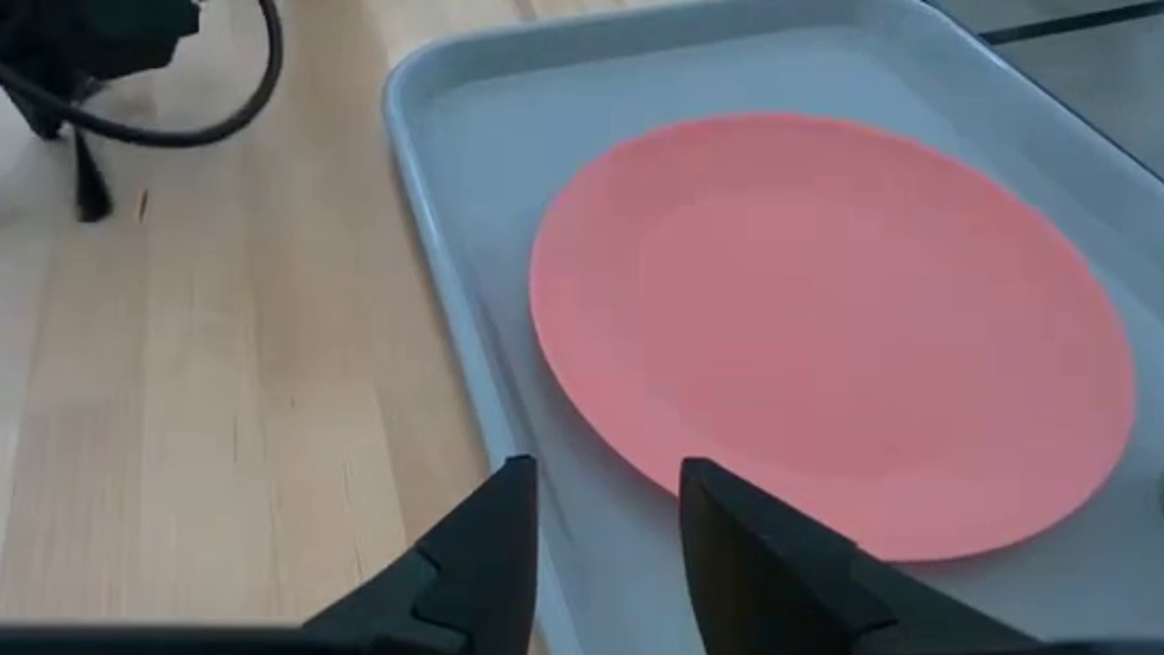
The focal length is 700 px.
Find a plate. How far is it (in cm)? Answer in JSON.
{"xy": [831, 322], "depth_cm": 30.3}
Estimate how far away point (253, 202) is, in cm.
35.5
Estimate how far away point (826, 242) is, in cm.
33.4
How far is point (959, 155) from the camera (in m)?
0.39
